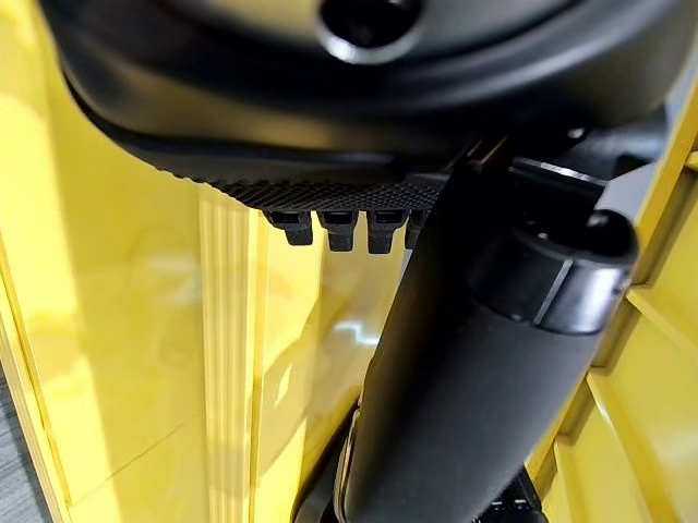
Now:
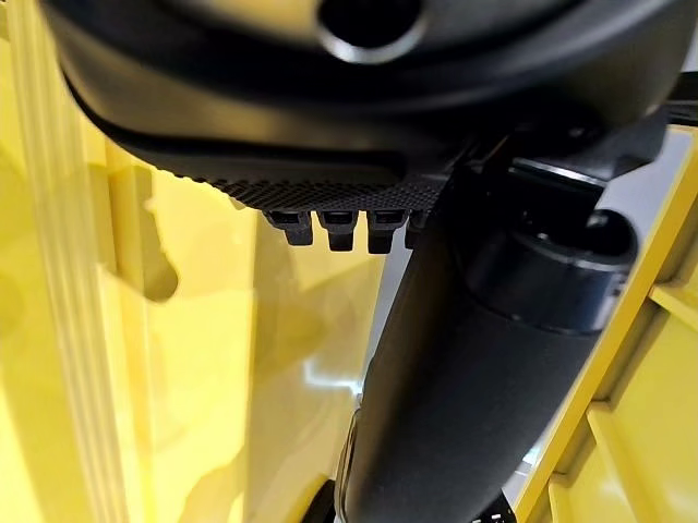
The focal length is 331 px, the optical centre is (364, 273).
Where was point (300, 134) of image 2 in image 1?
on the gripper
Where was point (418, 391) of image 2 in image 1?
on the gripper
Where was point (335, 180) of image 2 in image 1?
on the gripper
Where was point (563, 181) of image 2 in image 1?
on the gripper
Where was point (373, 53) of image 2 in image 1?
on the gripper
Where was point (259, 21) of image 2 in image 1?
on the gripper
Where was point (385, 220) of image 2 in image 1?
on the gripper
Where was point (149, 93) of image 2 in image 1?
on the gripper
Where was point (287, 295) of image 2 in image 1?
hidden
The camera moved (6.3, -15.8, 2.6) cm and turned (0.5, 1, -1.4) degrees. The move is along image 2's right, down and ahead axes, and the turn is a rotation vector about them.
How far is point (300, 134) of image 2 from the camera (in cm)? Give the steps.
Same point in image 1: it moves with the camera, so can't triangulate
Depth ≈ 5.3 cm
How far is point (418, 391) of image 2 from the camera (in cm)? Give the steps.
Same point in image 1: it moves with the camera, so can't triangulate
Depth ≈ 6.4 cm
